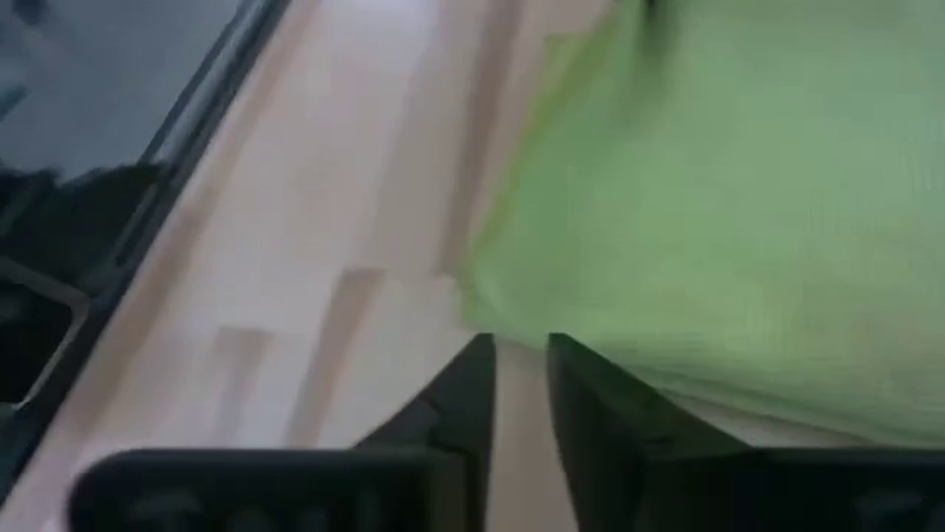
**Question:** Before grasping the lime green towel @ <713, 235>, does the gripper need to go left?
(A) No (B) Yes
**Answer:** (A)

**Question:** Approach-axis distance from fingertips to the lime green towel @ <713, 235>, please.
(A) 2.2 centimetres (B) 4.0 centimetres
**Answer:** (B)

